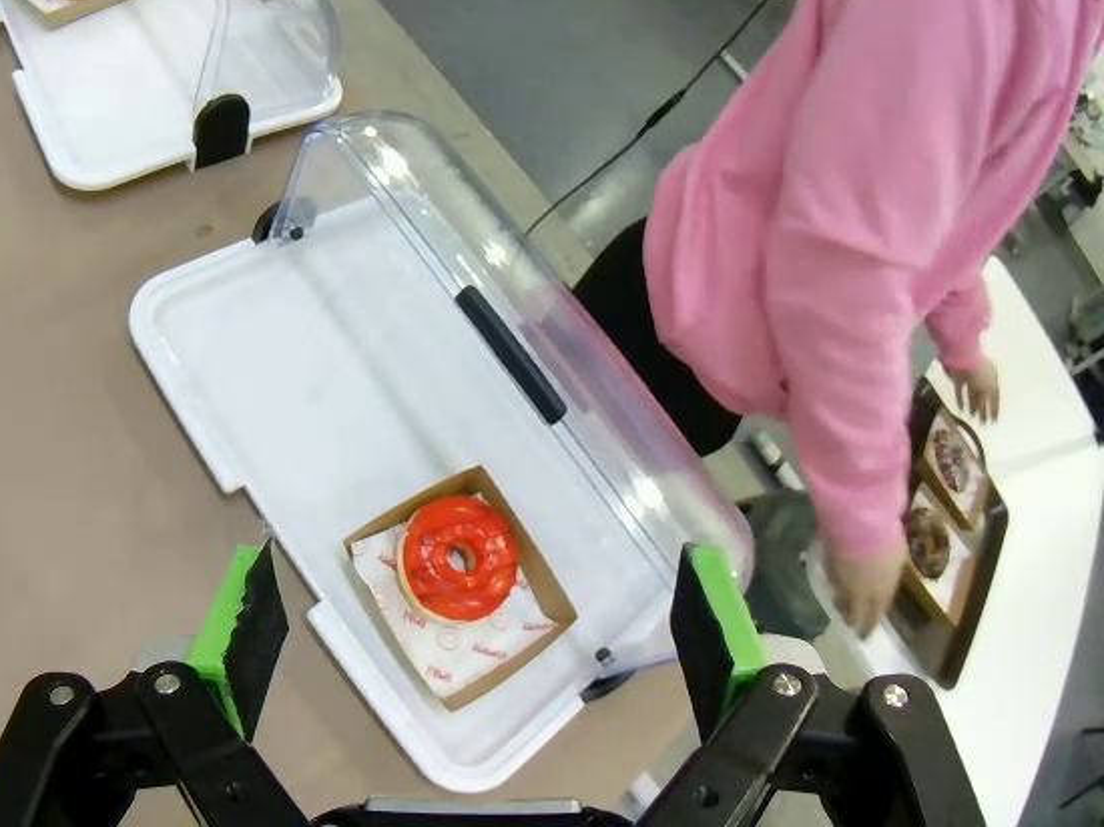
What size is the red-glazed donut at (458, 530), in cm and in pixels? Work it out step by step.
True size ≈ 9.1 cm
Opposite edges: (457, 496), (457, 619)
Apparent size = 619 - 496 = 123 px
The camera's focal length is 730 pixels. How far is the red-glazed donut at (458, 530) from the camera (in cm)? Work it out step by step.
Depth = focal length · true size / apparent size = 730 · 9.1 / 123 = 54.0 cm
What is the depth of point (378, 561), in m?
0.509
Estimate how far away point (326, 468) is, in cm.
54.1
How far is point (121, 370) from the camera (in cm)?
51.8
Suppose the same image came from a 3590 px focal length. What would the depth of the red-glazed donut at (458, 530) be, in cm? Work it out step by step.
Depth = focal length · true size / apparent size = 3590 · 9.1 / 123 = 265.6 cm
